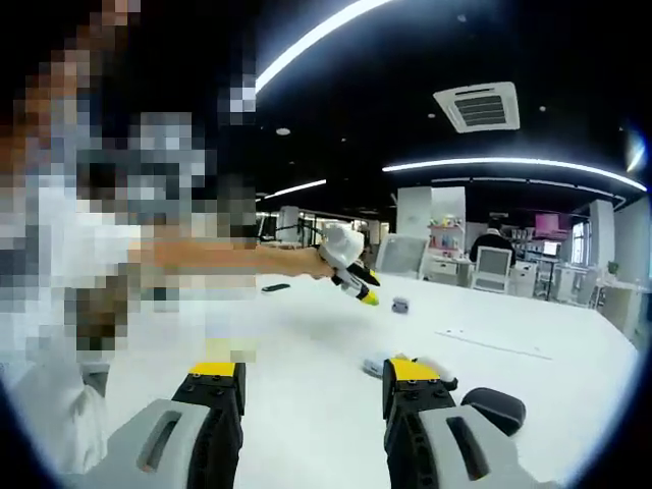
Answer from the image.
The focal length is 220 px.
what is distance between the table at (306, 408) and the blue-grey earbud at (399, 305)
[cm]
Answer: about 42.6 centimeters
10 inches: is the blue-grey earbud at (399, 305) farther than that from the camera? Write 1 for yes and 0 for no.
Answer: 1
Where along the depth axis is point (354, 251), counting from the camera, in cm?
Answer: about 38.8 centimeters
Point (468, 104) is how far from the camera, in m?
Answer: about 1.385 meters
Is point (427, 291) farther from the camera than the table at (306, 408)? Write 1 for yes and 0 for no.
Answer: 1
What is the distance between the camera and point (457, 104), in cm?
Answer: about 145.9 centimeters
